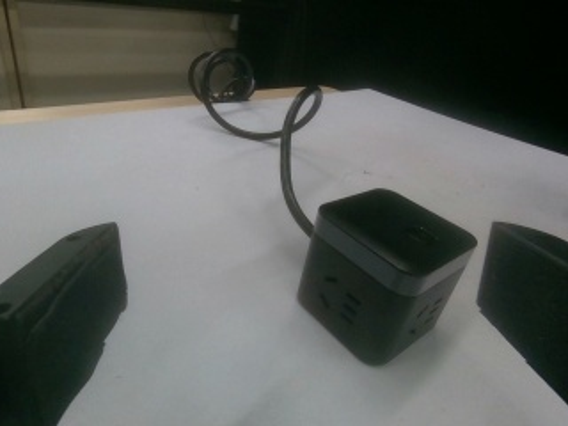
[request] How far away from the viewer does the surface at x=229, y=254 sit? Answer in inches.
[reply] Depth: 9.2 in.
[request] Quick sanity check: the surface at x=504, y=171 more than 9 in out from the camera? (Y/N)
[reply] Y
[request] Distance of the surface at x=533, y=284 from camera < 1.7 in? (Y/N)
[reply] N
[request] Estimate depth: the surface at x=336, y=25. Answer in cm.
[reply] It's about 117.2 cm away.
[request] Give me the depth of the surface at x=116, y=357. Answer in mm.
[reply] Estimated at 159 mm.
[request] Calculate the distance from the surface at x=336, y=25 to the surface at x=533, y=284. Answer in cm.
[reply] It's about 124.1 cm.
